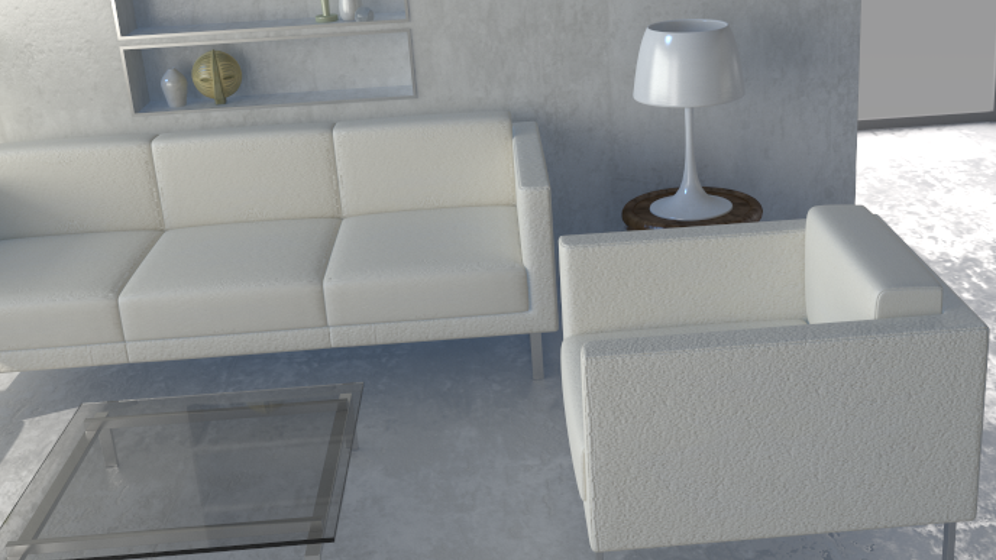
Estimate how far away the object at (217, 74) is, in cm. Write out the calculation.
Opposite edges: (217, 50), (217, 105)
Physical size ≈ 18.3 cm
Size in pixels = 105 − 50 = 55 px
Focal length ≈ 1280 px
Depth = focal length × physical size ÷ size in pixels = 1280 × 18.3 ÷ 55 = 425.9 cm
